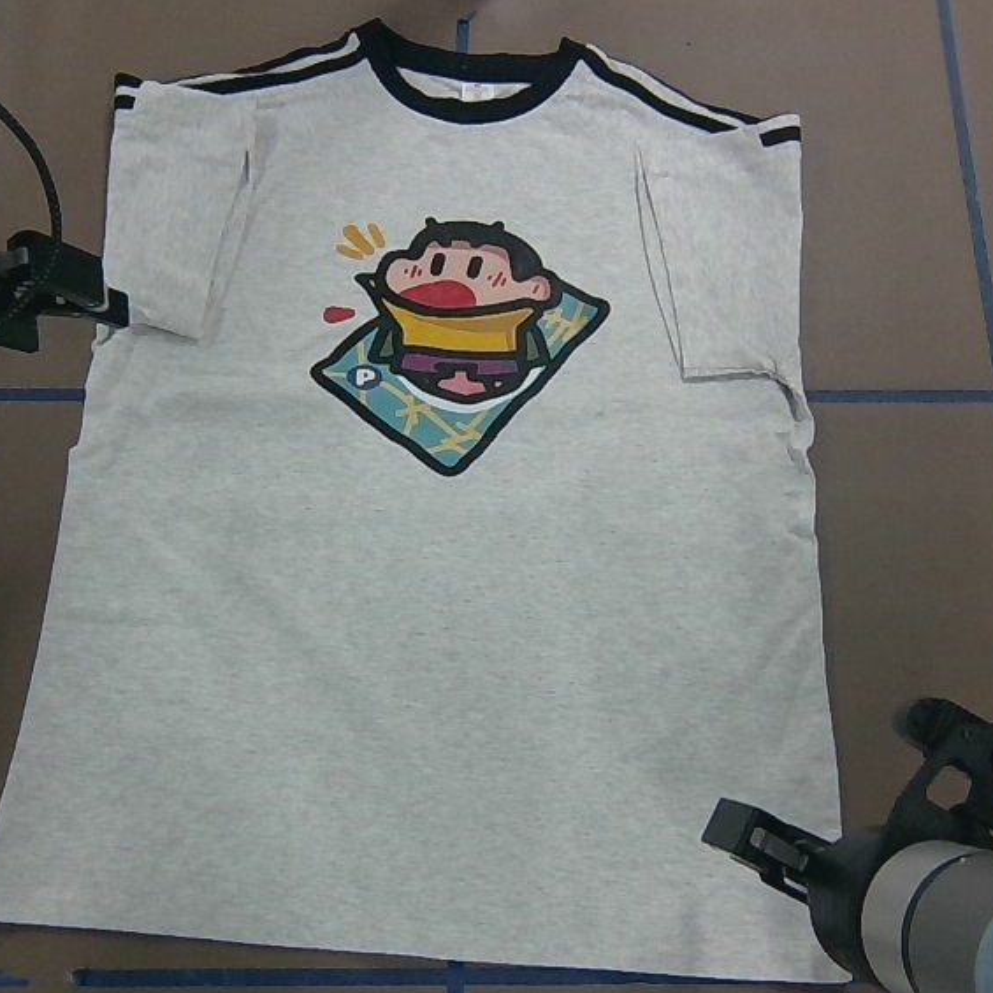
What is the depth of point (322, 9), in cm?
102.7
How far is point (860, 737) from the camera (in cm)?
81.9
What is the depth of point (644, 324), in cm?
92.0
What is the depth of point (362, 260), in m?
0.94
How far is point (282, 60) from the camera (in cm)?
100.3
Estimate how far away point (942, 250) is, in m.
0.95
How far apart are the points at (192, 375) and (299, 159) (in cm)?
20.4
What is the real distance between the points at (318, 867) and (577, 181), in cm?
55.5
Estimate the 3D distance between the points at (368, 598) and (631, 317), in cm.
29.4
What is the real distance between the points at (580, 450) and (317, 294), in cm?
23.5
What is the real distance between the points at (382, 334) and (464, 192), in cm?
14.5
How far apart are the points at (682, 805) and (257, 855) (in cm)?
27.3
